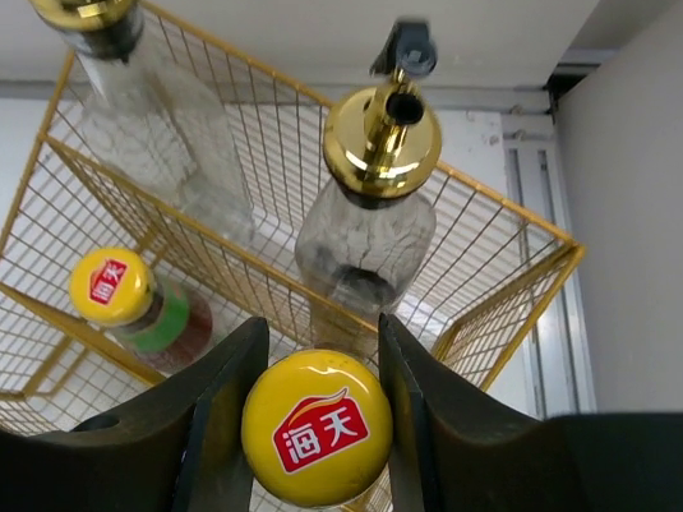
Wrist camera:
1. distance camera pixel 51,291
Roughly 43.1 cm.
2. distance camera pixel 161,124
Roughly 22.1 cm.
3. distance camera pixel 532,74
Roughly 50.7 cm.
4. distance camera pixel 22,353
Roughly 41.4 cm.
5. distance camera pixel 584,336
Roughly 45.2 cm.
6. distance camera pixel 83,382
Roughly 40.8 cm.
